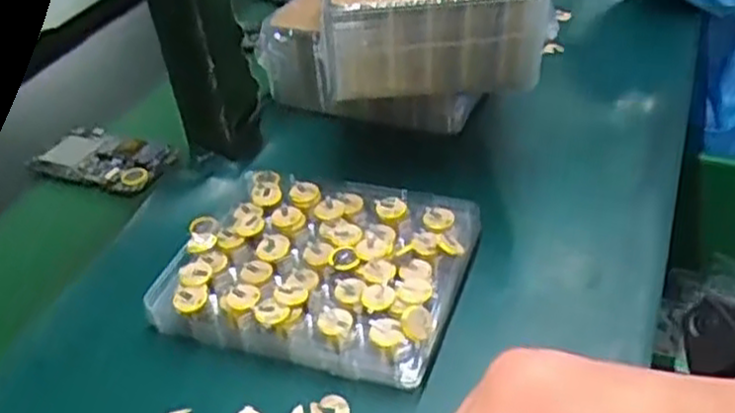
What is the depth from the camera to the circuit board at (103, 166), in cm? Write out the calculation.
Edge pixels: (30, 167), (177, 152)
True size parallel to the image plane ≈ 12.1 cm
Size in pixels = √((177 - 30)² + (167 - 152)²) = 148 px
Focal length ≈ 750 px
Depth = focal length · true size / size in pixels = 750 · 12.1 / 148 = 61.3 cm
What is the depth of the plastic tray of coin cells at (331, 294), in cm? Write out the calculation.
Edge pixels: (188, 233), (457, 300)
True size parallel to the image plane ≈ 17.4 cm
Size in pixels = √((457 - 188)² + (300 - 233)²) = 277 px
Depth = focal length · true size / size in pixels = 750 · 17.4 / 277 = 47.1 cm
